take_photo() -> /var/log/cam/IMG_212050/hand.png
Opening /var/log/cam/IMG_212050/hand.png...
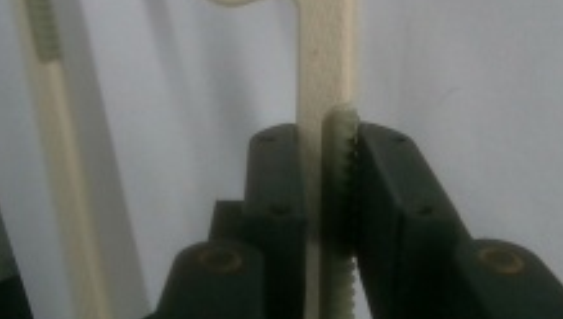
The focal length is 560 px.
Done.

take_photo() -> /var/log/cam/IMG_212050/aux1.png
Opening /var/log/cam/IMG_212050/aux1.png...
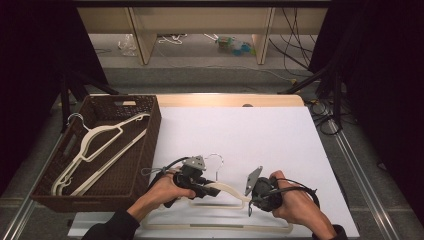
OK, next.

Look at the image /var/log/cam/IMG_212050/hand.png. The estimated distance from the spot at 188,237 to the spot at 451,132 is 80 mm.
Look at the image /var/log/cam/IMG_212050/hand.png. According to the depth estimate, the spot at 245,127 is 154 mm from the camera.
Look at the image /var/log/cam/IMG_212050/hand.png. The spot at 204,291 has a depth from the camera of 62 mm.
